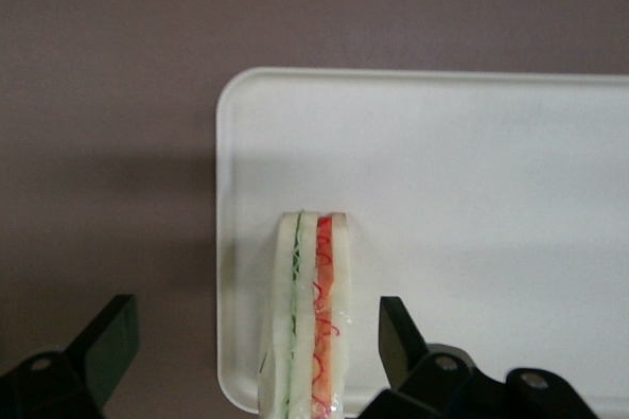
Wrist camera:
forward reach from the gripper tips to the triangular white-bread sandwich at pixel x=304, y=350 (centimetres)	7
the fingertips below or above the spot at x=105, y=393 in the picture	above
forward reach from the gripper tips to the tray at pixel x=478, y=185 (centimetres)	14
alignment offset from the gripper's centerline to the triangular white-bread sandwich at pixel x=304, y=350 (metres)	right by 0.02, then down by 0.07
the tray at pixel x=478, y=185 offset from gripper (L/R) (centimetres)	right by 15
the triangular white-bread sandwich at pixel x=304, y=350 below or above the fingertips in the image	below
